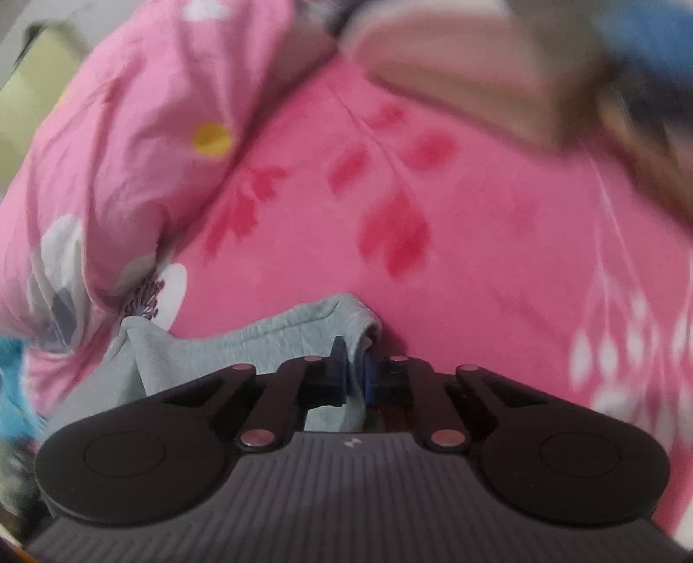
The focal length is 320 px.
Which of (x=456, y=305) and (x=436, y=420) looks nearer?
(x=436, y=420)

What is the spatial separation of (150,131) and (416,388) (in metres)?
0.390

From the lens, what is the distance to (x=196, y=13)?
0.323 meters

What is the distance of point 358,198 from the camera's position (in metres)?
0.244

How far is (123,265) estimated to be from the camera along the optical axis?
328 millimetres

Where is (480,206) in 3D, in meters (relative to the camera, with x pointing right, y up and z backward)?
(0.077, 0.038, -0.182)

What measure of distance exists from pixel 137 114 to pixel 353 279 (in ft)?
1.113

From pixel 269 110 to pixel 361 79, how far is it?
154 mm

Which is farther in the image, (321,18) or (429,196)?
(321,18)

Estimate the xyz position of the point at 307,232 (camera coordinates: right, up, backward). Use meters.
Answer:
(-0.034, 0.030, -0.252)

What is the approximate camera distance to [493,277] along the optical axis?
0.505 ft

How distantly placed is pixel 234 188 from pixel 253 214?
8.4cm

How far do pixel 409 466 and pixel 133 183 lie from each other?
1.253ft

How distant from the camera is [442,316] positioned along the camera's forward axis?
0.157 metres

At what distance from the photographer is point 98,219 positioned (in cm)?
28.5

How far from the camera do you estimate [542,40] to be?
10.3 cm

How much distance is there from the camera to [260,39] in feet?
1.212

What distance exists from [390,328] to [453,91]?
183 millimetres

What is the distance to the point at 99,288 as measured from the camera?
31.4 cm

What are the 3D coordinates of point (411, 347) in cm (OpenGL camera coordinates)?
(3.0, -3.8, -15.7)

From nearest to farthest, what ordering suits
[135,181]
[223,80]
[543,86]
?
[543,86], [135,181], [223,80]

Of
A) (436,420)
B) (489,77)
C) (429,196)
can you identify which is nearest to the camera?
(436,420)

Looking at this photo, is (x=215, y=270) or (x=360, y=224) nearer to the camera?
(x=360, y=224)
